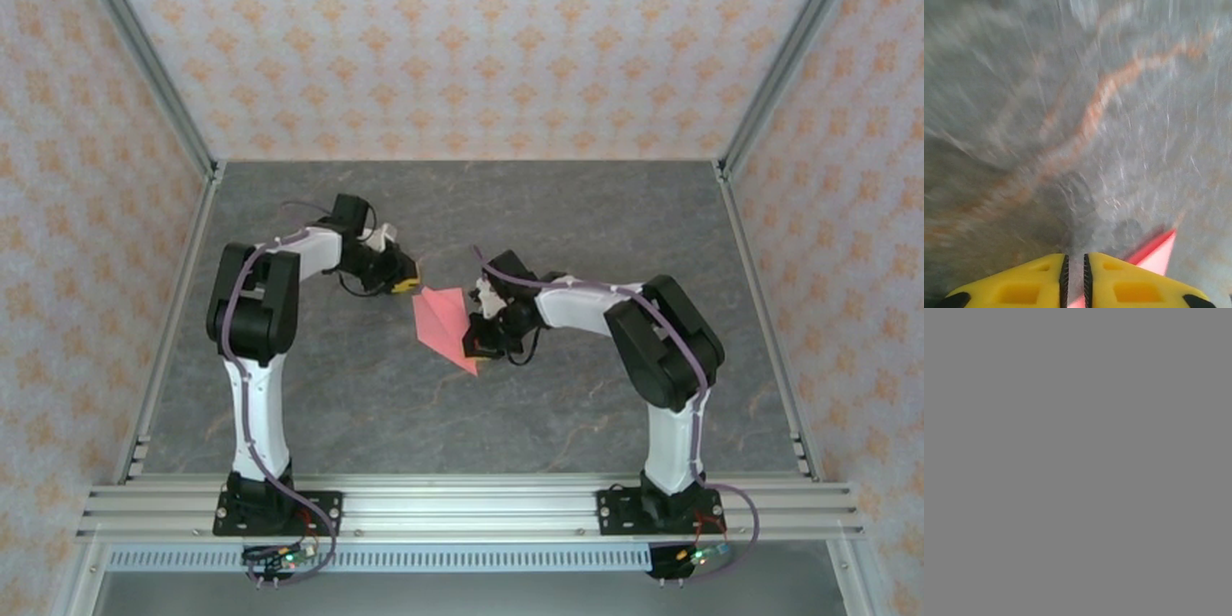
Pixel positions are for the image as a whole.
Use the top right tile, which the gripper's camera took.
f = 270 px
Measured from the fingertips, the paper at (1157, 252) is 7.4 centimetres away.
